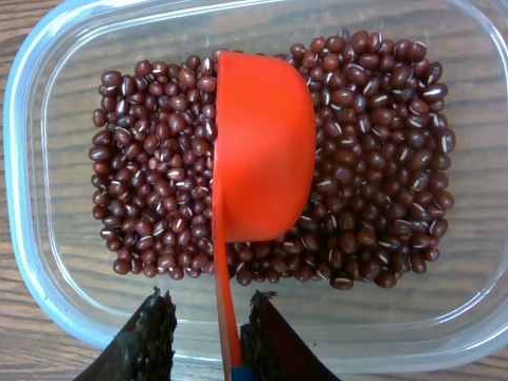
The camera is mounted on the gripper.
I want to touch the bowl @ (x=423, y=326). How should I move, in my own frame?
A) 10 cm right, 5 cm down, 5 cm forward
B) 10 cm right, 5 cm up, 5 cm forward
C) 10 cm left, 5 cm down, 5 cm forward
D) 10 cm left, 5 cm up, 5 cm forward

A

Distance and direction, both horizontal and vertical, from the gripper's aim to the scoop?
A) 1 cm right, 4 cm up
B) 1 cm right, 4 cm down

A

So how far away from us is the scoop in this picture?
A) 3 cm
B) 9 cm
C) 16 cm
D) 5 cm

B

